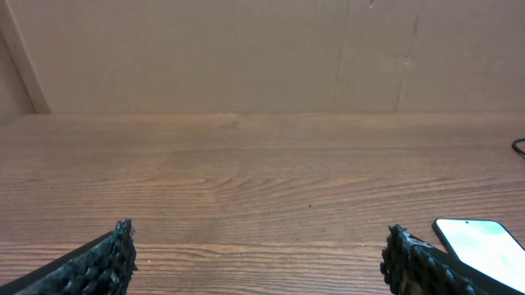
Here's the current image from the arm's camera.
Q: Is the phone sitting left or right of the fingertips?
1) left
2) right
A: 2)
